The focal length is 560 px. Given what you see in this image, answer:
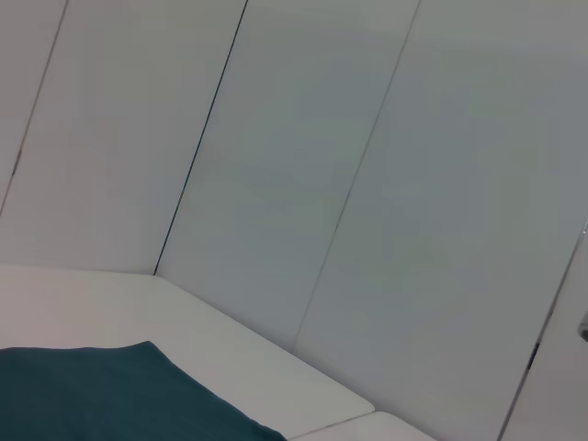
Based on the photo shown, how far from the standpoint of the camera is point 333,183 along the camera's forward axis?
3.382 ft

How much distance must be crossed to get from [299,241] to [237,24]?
1.601 ft

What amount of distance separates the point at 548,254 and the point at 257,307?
0.525 metres

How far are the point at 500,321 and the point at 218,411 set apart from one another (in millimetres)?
446

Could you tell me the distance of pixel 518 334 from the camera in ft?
2.739

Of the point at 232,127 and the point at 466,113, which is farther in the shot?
the point at 232,127

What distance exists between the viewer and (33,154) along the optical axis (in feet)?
3.057

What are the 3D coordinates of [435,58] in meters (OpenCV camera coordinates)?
(0.250, -0.282, 0.957)

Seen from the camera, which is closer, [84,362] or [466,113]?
[84,362]

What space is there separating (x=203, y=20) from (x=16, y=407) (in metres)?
0.824

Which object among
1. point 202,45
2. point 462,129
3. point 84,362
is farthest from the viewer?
point 202,45

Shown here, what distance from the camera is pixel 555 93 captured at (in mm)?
850

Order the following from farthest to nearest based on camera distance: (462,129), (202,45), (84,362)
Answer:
(202,45)
(462,129)
(84,362)

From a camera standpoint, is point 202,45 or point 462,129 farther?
point 202,45

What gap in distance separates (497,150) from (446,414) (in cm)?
42.1

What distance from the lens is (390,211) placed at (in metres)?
0.967

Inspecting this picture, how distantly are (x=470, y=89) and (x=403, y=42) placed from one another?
15.5cm

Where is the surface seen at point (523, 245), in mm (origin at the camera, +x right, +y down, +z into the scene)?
(354, 33, 847)

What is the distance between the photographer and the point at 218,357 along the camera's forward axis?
87.9 centimetres

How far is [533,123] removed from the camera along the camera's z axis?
2.826 feet

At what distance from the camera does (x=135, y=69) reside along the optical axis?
1.031 meters

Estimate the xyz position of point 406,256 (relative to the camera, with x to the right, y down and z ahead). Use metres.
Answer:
(0.200, 0.055, 0.941)

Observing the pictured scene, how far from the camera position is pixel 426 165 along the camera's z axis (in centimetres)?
94.1
